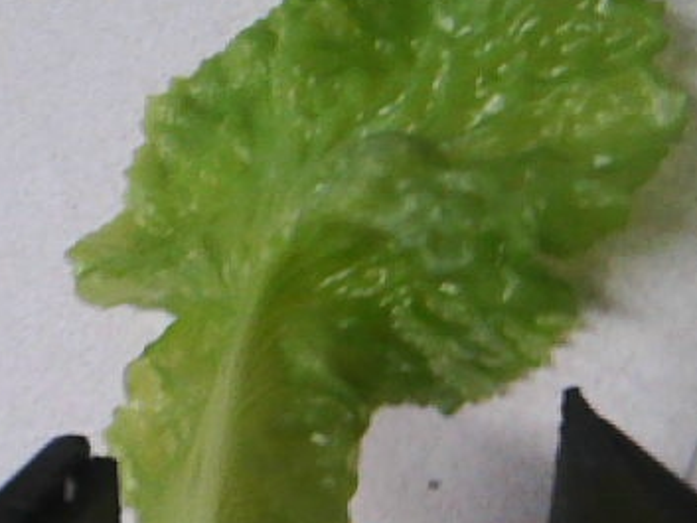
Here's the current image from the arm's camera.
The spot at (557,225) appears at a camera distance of 17.2 cm.
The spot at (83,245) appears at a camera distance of 22.2 cm.
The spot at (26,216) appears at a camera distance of 24.8 cm.
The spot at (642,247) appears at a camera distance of 18.6 cm.
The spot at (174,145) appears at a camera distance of 22.6 cm.
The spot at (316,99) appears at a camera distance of 20.4 cm.
